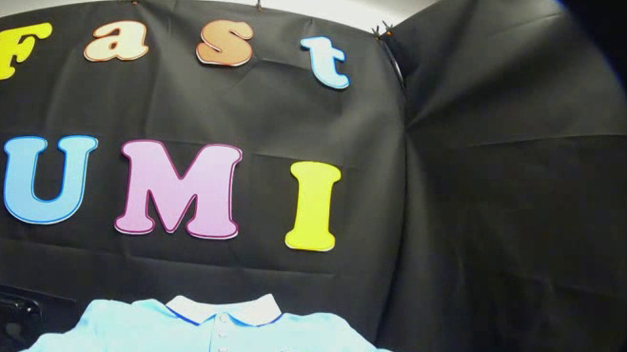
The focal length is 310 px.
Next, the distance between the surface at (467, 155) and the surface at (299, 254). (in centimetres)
60.9cm.
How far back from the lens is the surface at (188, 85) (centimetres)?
89.1cm.
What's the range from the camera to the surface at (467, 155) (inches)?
33.1in.
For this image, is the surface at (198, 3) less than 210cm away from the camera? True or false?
True.
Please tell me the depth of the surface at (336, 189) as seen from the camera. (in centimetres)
95.8cm.
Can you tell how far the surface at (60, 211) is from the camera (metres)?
0.657m.
